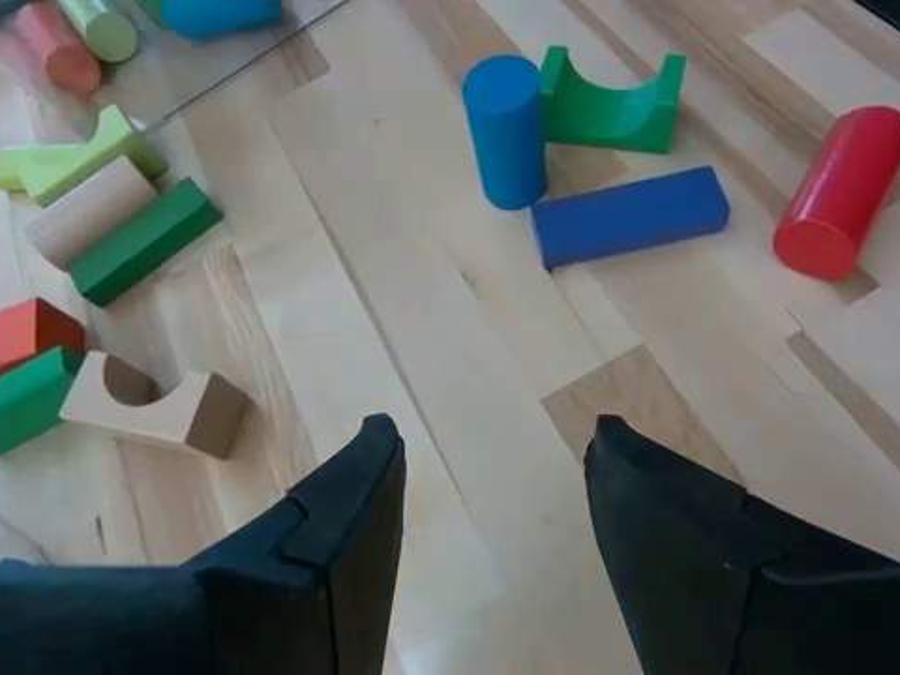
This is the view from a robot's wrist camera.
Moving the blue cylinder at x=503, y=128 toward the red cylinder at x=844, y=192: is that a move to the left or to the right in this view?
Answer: right
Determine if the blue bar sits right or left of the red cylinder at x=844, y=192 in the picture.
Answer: left
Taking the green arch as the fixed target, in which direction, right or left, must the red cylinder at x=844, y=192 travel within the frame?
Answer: left
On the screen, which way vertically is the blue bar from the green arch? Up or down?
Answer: down
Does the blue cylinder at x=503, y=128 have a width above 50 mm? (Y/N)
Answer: N
